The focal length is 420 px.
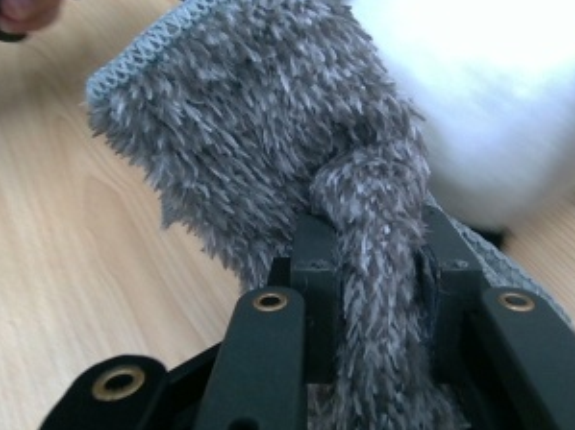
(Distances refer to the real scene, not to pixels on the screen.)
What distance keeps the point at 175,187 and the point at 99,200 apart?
0.171 meters

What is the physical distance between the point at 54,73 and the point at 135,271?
6.87 inches

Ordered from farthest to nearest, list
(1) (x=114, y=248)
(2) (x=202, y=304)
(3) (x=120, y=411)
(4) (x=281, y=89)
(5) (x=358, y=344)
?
(1) (x=114, y=248) → (2) (x=202, y=304) → (4) (x=281, y=89) → (5) (x=358, y=344) → (3) (x=120, y=411)

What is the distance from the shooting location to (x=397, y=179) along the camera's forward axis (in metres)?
0.085

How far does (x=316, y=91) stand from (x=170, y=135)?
0.035 m

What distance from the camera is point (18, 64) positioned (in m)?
0.320

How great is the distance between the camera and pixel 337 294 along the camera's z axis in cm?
7.7

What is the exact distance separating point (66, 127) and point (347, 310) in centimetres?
26.5

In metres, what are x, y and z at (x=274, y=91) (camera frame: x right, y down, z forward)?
(-0.003, -0.029, 0.097)

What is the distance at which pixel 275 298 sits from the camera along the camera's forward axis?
0.073 metres

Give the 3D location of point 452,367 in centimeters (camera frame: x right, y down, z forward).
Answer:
(3.1, 2.9, 7.5)

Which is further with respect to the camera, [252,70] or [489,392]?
[252,70]

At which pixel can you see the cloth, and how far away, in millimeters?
(379, 298), 76 millimeters

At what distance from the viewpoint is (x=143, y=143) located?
0.099 metres

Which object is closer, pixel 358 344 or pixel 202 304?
pixel 358 344

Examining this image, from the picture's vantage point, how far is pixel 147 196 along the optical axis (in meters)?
0.245

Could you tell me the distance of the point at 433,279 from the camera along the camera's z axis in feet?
0.245

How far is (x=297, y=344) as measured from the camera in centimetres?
6.1
